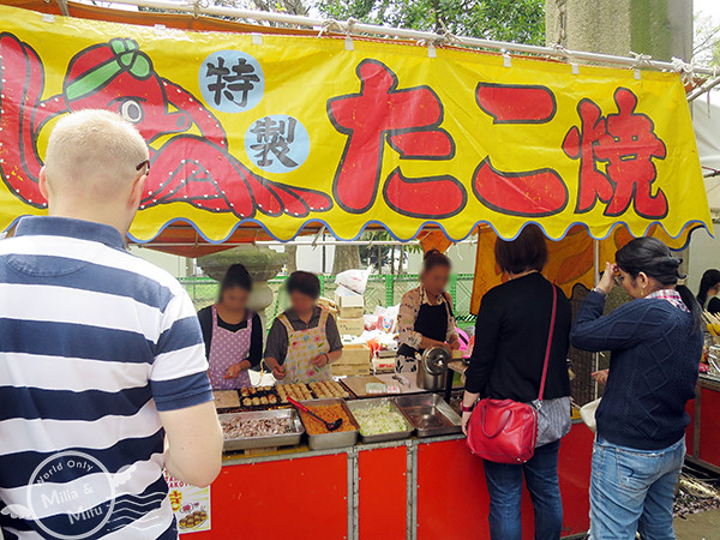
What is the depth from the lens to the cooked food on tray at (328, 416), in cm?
323.2
